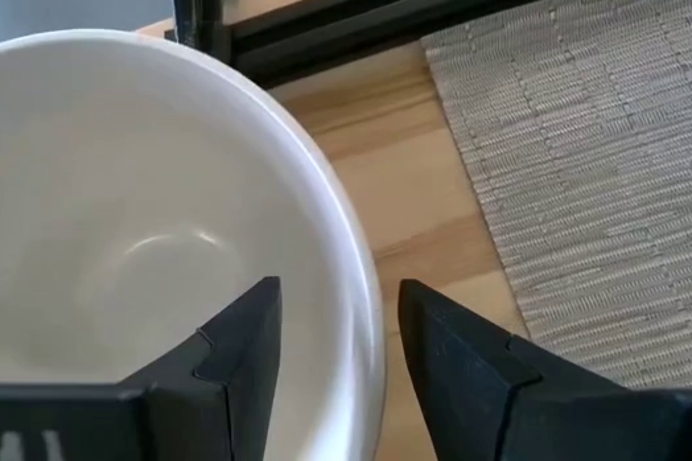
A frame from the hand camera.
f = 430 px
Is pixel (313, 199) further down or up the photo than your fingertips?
up
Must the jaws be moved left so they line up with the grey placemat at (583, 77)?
no
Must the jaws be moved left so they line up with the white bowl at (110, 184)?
yes
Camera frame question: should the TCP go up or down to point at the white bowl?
up
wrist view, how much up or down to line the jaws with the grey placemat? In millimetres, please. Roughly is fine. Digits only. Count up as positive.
+54
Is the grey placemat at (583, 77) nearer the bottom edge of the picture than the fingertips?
no
